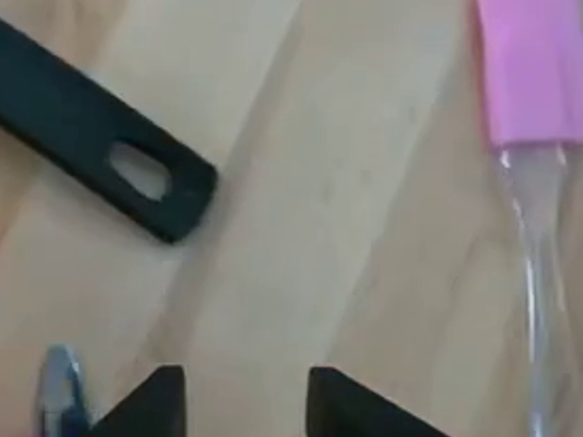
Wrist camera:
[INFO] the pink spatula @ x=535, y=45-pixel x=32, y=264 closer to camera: pixel x=32, y=264
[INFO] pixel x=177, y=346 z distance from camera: 177 mm
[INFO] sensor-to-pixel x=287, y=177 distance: 194 mm
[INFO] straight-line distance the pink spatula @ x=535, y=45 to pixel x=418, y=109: 40 mm
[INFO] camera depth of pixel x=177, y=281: 180 mm
